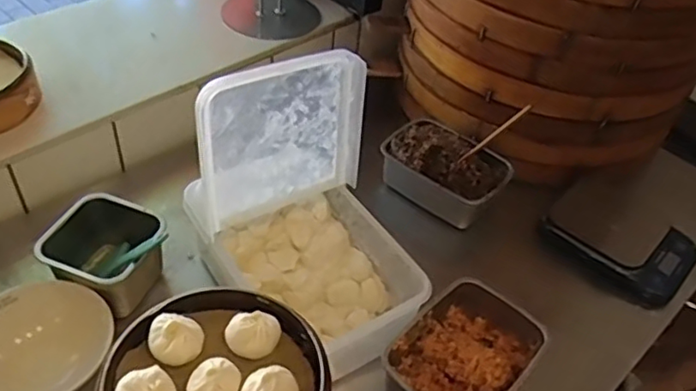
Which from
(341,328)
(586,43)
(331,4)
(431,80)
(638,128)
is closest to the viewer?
(341,328)

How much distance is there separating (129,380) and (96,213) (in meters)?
0.319

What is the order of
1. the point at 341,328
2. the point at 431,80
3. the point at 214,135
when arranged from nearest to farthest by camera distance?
the point at 214,135, the point at 341,328, the point at 431,80

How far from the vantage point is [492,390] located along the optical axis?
0.688 metres

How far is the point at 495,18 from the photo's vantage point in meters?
0.866

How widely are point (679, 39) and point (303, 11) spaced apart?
683 millimetres

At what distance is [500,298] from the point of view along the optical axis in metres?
0.740

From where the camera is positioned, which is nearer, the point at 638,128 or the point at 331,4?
the point at 638,128

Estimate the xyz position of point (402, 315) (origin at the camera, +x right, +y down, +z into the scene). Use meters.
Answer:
(0.062, 0.136, 0.685)

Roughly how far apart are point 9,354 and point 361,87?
0.498 m

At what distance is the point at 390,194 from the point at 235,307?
0.478m

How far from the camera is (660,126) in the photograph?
0.908 meters

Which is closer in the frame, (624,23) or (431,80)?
(624,23)

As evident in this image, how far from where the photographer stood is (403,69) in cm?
107.1

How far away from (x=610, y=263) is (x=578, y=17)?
34.6cm

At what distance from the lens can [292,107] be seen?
0.693 m

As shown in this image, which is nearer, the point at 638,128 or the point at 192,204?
the point at 192,204

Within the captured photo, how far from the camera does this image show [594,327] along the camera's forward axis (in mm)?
802

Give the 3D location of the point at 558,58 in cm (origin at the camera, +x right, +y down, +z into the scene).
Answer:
(29.8, -19.3, 85.2)

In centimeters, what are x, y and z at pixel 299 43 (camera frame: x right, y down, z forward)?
(-8.9, -28.0, 110.7)

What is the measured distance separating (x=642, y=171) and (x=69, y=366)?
870mm

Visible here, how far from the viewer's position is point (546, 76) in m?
0.874

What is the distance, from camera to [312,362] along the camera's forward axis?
1.699 ft
